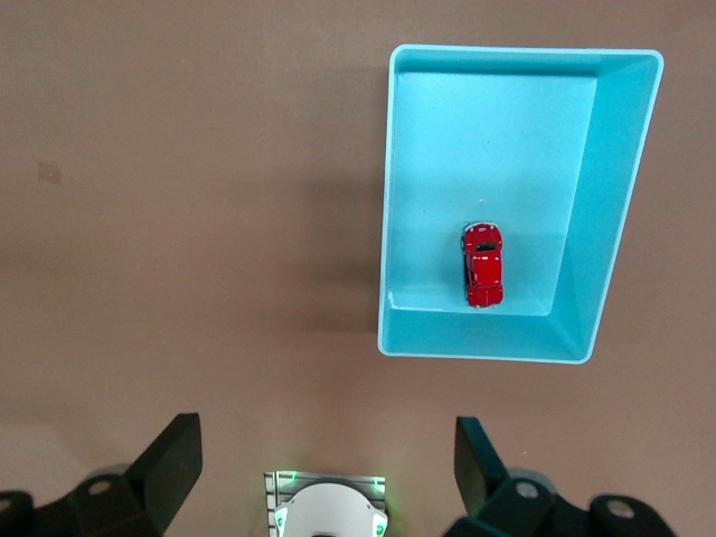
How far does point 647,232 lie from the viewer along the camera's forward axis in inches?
21.06

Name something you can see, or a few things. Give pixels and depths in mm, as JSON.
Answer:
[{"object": "box", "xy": [581, 224], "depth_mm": 506}, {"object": "toy", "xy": [484, 263], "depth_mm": 519}]

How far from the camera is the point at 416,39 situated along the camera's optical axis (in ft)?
1.54

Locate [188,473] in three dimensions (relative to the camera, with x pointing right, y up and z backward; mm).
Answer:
(-56, -66, -140)

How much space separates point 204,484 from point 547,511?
75.7 cm

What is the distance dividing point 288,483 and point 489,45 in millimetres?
696

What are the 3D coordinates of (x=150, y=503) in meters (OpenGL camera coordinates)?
(-0.056, -0.062, -0.114)

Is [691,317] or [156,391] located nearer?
[691,317]

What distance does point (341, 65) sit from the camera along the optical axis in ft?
1.58

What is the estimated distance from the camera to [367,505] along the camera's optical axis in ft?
2.27

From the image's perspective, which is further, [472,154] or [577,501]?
[577,501]

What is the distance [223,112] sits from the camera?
1.655 ft

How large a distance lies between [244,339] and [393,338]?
222 millimetres

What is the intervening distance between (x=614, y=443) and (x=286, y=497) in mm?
530

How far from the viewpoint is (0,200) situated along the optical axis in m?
0.55

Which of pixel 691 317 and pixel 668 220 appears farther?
pixel 691 317

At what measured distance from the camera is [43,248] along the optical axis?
0.58 metres

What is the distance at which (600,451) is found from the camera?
2.165ft
